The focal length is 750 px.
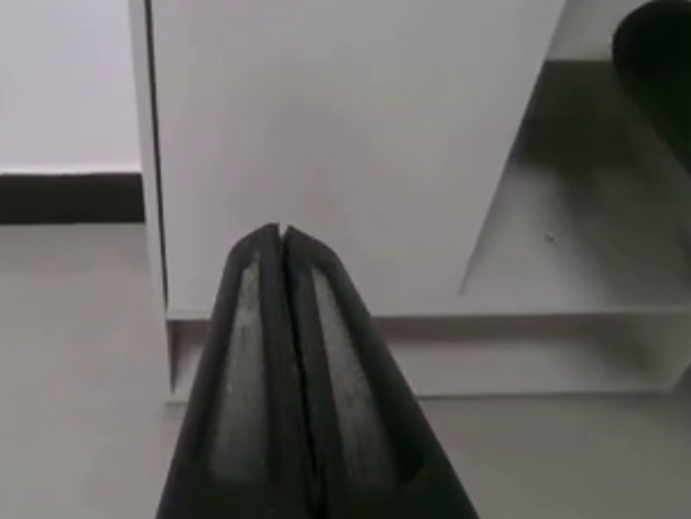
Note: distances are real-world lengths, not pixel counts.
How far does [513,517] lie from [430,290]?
21.3 centimetres

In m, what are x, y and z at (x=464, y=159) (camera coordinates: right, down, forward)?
(0.071, -0.062, 0.490)

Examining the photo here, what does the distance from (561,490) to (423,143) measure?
0.36 meters

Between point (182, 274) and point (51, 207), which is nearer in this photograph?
point (182, 274)

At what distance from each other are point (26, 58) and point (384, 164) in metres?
0.36

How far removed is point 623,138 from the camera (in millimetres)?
756

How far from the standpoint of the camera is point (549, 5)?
0.42 meters

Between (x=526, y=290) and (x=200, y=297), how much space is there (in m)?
0.26

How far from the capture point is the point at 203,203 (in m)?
0.47

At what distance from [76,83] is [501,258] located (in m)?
0.40

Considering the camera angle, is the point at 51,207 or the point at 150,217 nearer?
the point at 150,217

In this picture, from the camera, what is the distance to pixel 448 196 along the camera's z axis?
0.51 m

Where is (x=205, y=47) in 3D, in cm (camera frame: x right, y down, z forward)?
(-7.7, -11.4, 39.7)

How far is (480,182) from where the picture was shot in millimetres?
507

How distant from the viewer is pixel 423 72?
43.7 cm

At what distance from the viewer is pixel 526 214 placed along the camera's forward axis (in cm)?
67.7

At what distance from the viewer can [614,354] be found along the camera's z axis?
753mm

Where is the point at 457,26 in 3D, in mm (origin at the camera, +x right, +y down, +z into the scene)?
(58, -125, 421)

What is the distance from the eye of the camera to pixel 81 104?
670 millimetres

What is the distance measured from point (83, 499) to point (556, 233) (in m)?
0.45

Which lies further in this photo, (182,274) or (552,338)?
(552,338)
